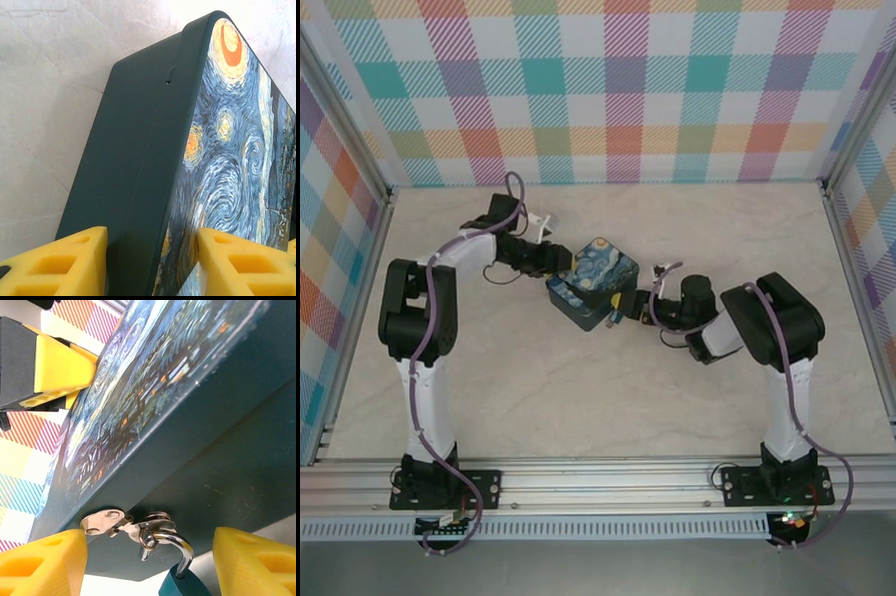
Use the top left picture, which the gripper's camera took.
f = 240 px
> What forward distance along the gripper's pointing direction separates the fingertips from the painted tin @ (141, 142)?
26mm
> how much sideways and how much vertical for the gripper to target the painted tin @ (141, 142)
4mm left; 30mm up
